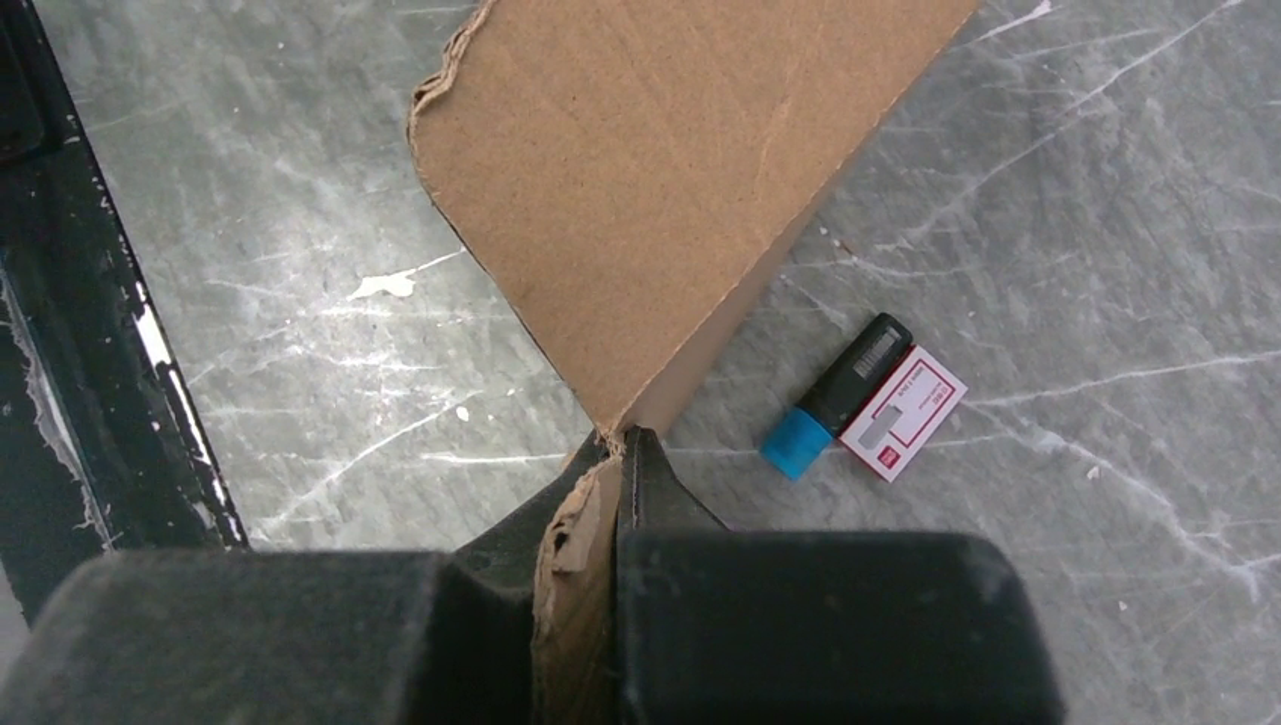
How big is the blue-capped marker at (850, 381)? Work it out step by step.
Real size ≈ 10.4 cm
Edges: (775, 466), (901, 326)
Apparent size = sqrt((901 - 775)^2 + (466 - 326)^2) = 188 px
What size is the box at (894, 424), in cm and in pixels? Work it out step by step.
Real size ≈ 6.7 cm
Edges: (865, 461), (942, 366)
Apparent size = sqrt((942 - 865)^2 + (461 - 366)^2) = 122 px
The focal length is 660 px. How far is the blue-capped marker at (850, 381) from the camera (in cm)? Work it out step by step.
Depth = focal length * real size / apparent size = 660 * 10.4 / 188 = 36.5 cm
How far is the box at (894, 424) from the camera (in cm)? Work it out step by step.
Depth = focal length * real size / apparent size = 660 * 6.7 / 122 = 36.2 cm
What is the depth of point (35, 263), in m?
0.355
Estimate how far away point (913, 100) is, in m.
0.380
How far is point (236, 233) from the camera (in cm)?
36.3
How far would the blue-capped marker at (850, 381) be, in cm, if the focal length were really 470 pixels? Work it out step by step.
Depth = focal length * real size / apparent size = 470 * 10.4 / 188 = 26.0 cm
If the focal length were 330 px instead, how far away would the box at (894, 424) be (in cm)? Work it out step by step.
Depth = focal length * real size / apparent size = 330 * 6.7 / 122 = 18.1 cm
